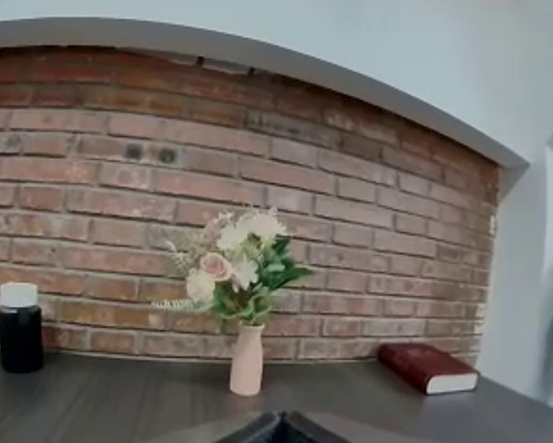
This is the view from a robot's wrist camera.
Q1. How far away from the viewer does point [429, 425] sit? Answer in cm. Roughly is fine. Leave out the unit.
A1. 37

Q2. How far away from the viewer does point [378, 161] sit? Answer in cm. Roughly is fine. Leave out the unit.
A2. 74

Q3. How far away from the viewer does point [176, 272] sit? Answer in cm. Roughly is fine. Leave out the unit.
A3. 58

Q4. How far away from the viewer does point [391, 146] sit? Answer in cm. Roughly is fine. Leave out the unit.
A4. 76

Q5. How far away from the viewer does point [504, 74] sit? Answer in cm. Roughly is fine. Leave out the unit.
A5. 76

